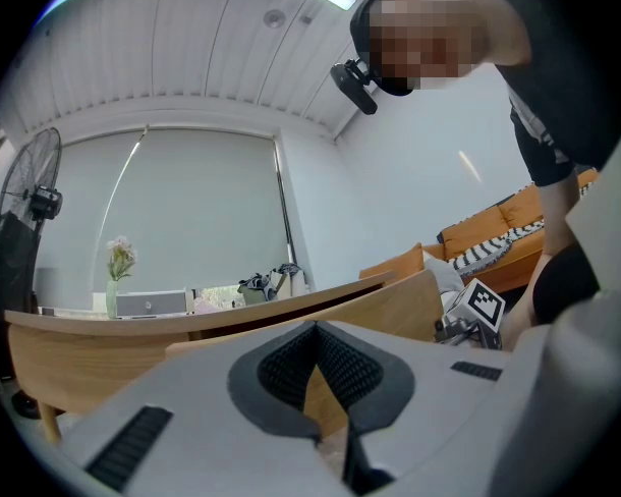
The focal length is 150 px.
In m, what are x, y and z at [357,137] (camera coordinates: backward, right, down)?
(-1.960, 0.709, -1.667)

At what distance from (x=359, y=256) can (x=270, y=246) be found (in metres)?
0.908

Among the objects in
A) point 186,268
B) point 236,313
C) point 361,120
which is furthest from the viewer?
point 361,120

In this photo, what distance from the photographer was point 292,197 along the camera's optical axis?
1470 millimetres

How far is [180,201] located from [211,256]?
0.602 meters

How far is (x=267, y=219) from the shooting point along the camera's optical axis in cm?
147.2

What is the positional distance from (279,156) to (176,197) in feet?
4.140

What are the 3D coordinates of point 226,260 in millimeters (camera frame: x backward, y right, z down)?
(-1168, -687, 97)

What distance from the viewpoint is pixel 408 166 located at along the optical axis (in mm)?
1425

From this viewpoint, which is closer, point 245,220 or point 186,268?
point 186,268

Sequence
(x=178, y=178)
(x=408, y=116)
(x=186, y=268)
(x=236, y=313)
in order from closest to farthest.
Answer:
(x=236, y=313)
(x=186, y=268)
(x=178, y=178)
(x=408, y=116)

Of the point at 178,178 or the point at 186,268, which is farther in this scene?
the point at 178,178

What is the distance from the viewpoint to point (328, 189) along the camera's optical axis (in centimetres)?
170.3

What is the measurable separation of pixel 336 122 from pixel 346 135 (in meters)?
0.279

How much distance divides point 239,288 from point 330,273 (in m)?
0.729

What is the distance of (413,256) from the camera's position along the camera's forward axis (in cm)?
65.6

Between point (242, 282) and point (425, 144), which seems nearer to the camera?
point (242, 282)

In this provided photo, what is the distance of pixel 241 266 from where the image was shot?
121.6 cm

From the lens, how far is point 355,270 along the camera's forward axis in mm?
1456

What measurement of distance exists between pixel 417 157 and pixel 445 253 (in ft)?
3.530

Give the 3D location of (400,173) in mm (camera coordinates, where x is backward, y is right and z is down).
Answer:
(-1518, 1039, -866)

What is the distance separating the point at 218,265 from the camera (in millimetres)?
1124

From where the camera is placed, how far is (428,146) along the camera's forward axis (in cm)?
120.5
